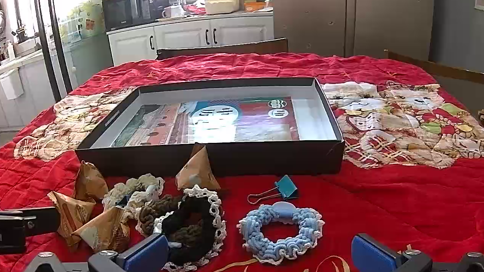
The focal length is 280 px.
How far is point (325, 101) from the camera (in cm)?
38.1
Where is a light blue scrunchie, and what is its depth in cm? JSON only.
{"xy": [267, 252], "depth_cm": 21.1}
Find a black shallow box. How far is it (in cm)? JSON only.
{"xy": [318, 155], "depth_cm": 29.1}
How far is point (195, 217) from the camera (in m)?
0.242
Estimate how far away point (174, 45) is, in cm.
188.1
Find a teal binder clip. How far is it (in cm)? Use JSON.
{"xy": [286, 188], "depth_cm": 28.0}
